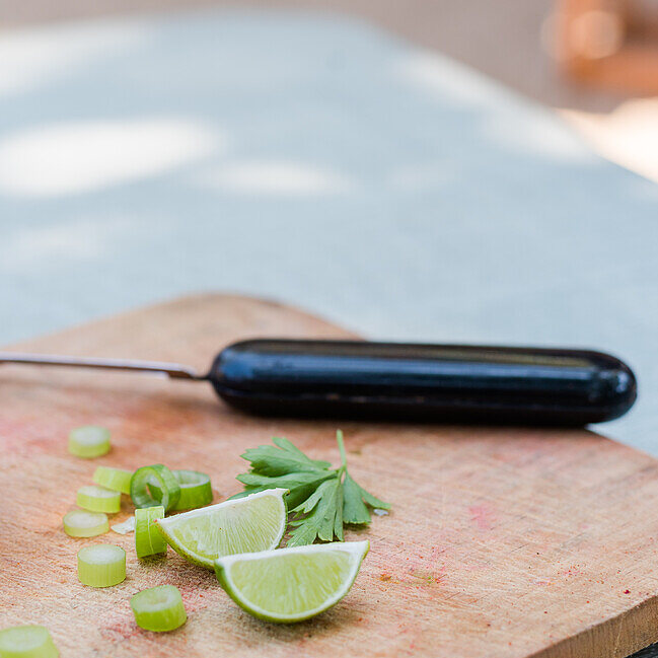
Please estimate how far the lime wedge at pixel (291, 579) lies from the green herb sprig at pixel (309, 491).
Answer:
57 mm
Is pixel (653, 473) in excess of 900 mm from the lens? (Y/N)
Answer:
N
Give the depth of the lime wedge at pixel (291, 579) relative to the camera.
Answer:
506 mm
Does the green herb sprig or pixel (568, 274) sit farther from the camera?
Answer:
pixel (568, 274)
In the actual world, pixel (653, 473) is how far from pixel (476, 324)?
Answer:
183 mm
